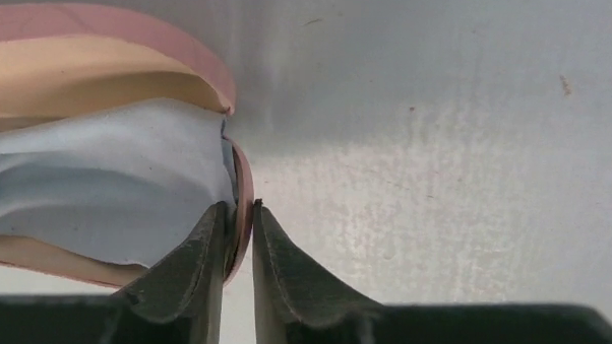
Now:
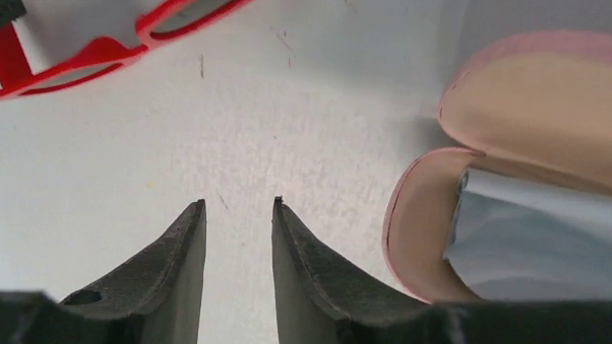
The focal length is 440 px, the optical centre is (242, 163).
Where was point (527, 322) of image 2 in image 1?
on the gripper
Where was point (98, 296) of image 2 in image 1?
on the gripper
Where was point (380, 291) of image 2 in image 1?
on the gripper
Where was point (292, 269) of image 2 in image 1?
on the gripper
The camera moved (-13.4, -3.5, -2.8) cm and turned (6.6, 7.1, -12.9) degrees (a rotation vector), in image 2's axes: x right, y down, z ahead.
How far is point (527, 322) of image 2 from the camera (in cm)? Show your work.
In image 1: it moves with the camera, so can't triangulate
Depth: about 3.3 cm
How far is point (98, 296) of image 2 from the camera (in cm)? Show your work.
In image 1: it moves with the camera, so can't triangulate
Depth: about 7.4 cm
